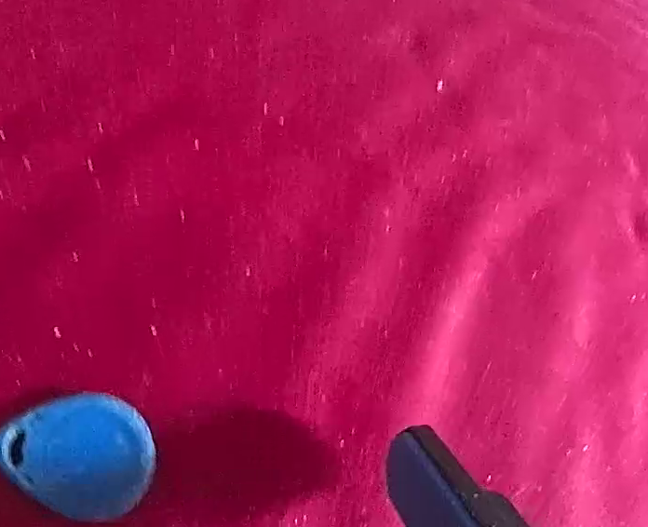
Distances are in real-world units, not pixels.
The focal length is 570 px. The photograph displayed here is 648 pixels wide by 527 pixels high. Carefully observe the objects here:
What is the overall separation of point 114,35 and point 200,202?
64mm

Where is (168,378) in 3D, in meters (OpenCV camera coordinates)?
(-0.035, 0.027, 0.126)

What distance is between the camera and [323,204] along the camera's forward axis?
0.158 m

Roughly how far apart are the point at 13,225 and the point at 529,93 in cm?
18.7

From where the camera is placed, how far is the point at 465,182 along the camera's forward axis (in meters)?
0.180

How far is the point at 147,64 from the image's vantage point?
15.8 cm

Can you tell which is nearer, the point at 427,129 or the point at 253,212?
the point at 253,212

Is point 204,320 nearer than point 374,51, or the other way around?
point 204,320

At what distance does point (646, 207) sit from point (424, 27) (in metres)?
0.115

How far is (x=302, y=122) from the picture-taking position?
6.55 inches

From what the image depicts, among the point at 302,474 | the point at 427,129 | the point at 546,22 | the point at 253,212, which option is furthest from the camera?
the point at 546,22

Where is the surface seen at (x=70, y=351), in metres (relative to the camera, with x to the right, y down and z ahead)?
(-0.057, 0.020, 0.120)

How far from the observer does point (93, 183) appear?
5.41 inches

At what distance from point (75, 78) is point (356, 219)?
90 millimetres

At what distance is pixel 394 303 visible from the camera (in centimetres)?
15.5

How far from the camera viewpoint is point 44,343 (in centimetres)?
11.9

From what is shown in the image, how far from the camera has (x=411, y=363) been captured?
0.494 feet

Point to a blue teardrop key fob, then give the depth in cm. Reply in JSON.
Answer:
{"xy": [78, 453], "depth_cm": 10.8}
